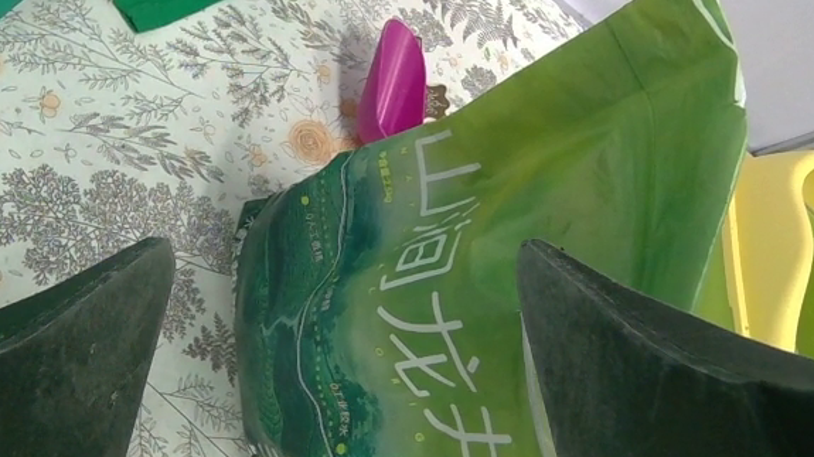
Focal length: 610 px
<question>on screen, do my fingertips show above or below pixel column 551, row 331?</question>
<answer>above</answer>
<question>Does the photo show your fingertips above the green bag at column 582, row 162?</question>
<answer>no</answer>
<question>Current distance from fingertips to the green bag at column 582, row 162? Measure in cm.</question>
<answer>11.6 centimeters</answer>
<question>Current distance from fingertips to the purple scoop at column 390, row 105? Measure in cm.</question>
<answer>35.7 centimeters</answer>
